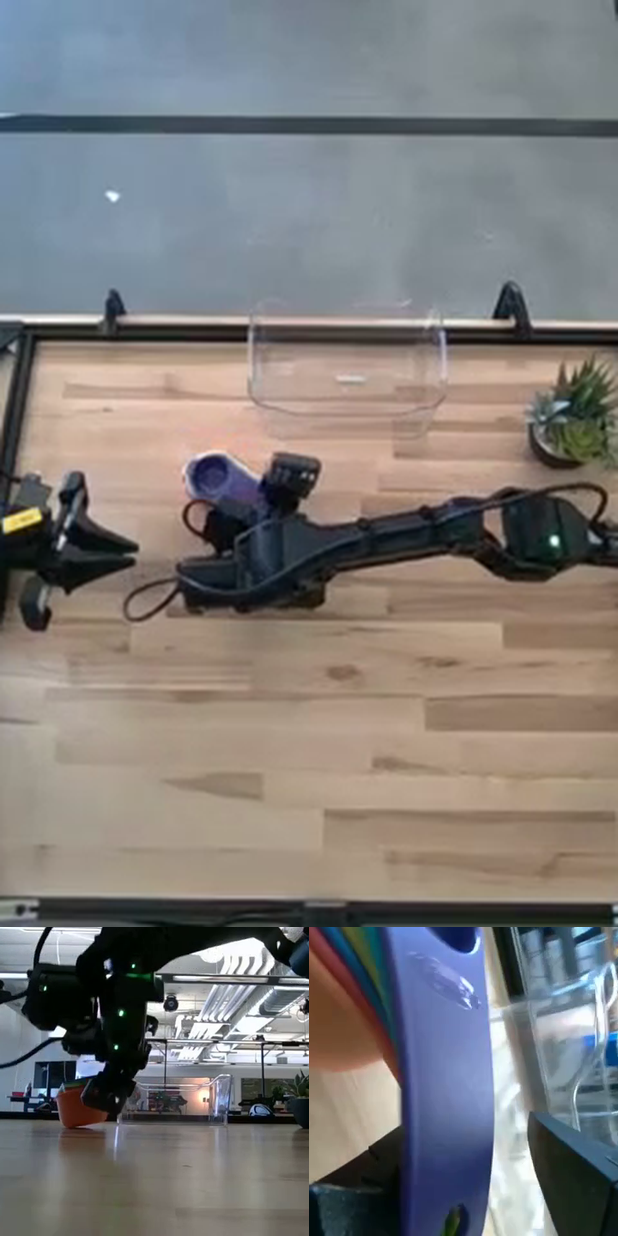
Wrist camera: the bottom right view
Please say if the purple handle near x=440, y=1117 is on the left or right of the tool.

left

